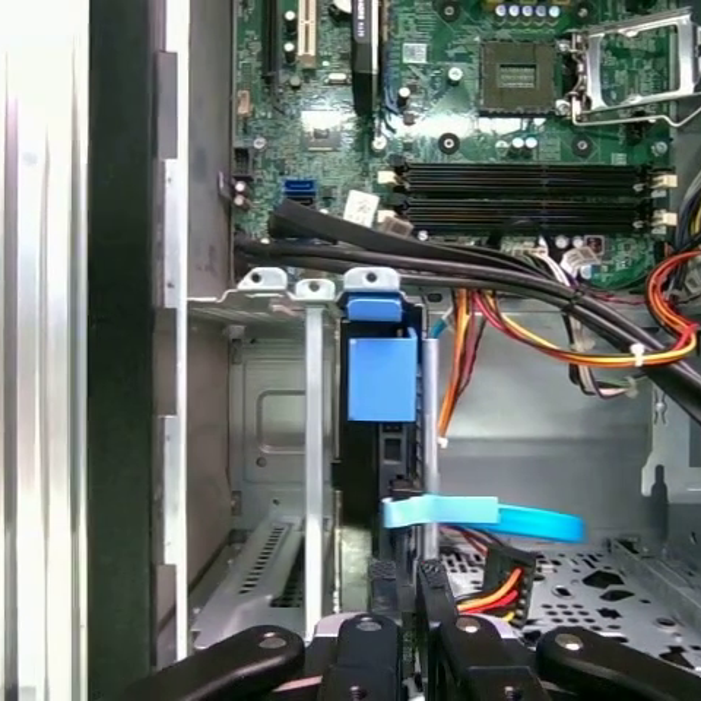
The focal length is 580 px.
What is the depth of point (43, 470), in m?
0.34
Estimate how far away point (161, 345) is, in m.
0.17
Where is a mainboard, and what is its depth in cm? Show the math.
Pixel: (454, 86)
Opposite edges: (236, 137), (670, 145)
Span in pixels = sqrt((670 - 236)^2 + (145 - 137)^2) = 434 px
Physical span: about 24.1 cm
Distance from the camera = focal length * physical span / span in pixels = 580 * 24.1 / 434 = 32.2 cm
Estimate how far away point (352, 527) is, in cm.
18.6
